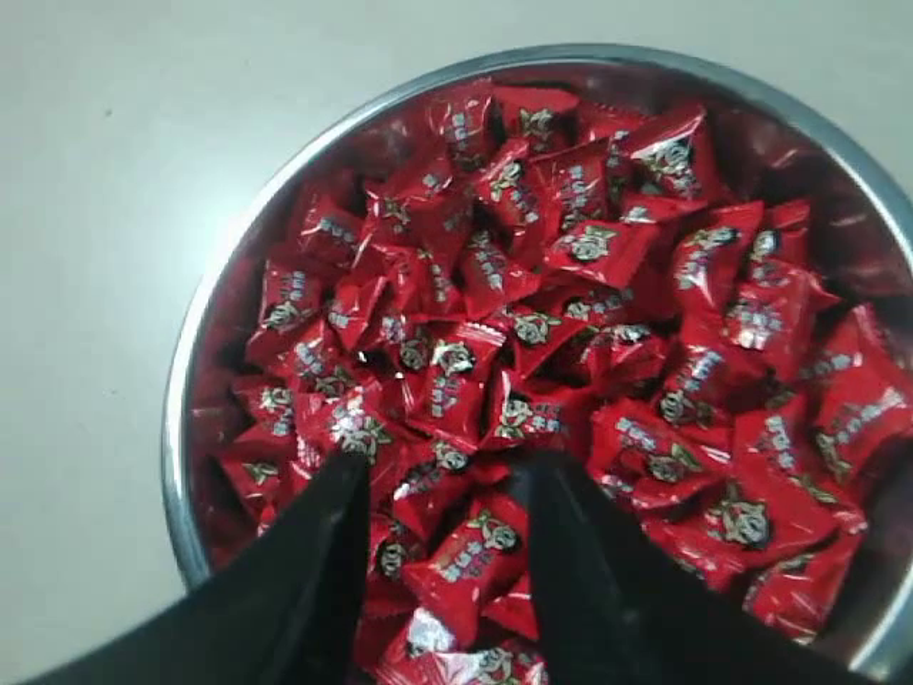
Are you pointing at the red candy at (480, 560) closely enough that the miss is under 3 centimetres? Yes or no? no
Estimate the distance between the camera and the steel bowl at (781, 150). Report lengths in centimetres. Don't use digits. twenty-two centimetres
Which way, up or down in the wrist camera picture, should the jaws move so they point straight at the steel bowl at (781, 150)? up
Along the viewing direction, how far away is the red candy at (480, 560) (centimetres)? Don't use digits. twenty centimetres
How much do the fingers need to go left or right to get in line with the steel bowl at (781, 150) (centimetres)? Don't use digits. right: ten centimetres
